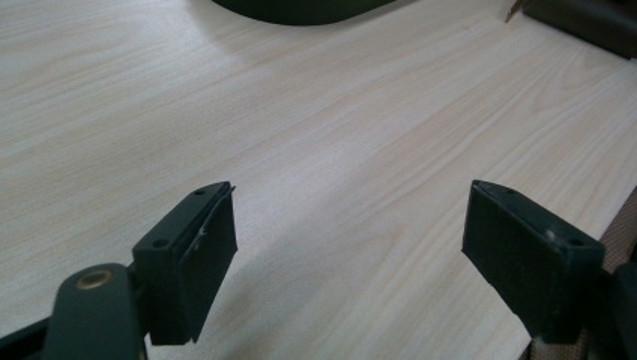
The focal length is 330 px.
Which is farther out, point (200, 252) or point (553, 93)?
point (553, 93)

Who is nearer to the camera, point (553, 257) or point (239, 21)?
point (553, 257)

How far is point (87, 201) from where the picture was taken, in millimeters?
133

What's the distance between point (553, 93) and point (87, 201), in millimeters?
281

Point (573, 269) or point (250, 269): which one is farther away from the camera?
point (250, 269)

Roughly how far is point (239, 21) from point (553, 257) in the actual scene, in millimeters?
203

